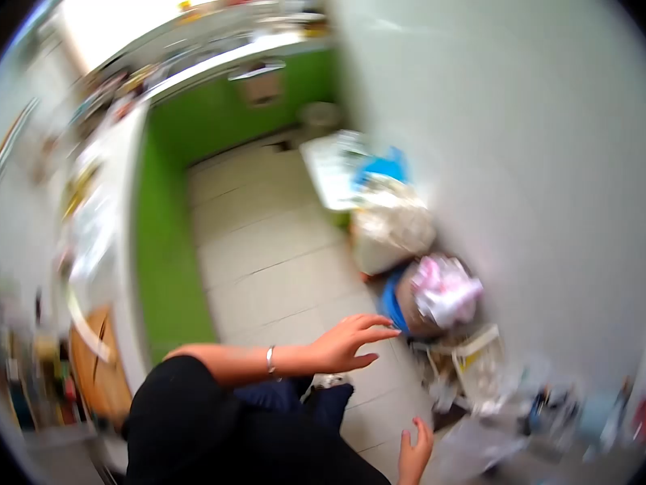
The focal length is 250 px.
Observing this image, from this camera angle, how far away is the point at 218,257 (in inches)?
54.53

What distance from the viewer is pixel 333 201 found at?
3.825ft

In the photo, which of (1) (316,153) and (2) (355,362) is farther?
(1) (316,153)

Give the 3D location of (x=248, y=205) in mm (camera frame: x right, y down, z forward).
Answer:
(-504, -253, 1617)

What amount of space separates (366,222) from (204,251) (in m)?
1.05

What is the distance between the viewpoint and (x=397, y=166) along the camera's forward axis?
1.00m

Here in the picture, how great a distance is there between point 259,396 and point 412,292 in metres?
0.55

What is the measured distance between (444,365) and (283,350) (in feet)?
2.85

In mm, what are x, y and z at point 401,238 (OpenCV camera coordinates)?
(270, -13, 826)

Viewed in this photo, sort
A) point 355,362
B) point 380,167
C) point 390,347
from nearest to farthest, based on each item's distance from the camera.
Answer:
1. point 355,362
2. point 380,167
3. point 390,347

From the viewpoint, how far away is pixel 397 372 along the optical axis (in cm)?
110.7

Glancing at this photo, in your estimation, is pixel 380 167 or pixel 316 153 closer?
pixel 380 167

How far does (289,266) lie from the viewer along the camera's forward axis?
140.4cm

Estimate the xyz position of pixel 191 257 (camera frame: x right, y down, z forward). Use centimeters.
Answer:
(-79.6, 8.7, 135.4)

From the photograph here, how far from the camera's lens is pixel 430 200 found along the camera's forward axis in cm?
86.6

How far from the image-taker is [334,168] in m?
1.19

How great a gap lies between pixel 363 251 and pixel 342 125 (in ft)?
2.86

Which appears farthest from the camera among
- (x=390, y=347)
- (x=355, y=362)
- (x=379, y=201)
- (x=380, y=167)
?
(x=390, y=347)

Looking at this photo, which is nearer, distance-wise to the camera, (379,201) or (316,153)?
(379,201)

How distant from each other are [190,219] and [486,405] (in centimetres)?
185.5

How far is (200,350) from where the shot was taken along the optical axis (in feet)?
0.94

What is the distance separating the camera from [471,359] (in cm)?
66.3

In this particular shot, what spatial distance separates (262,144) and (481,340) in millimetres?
1847
